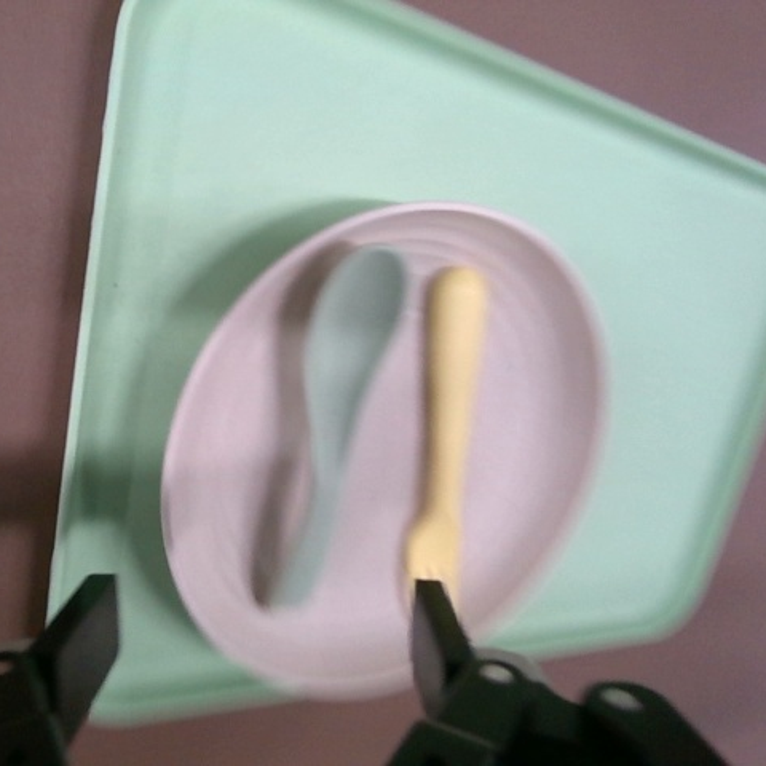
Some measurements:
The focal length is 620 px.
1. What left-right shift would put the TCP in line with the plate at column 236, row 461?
0.013 metres to the left
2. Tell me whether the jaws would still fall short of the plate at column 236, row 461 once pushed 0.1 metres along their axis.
No
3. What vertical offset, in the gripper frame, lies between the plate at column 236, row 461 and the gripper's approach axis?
0.032 metres up
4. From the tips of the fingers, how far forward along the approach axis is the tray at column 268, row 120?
About 0.055 metres
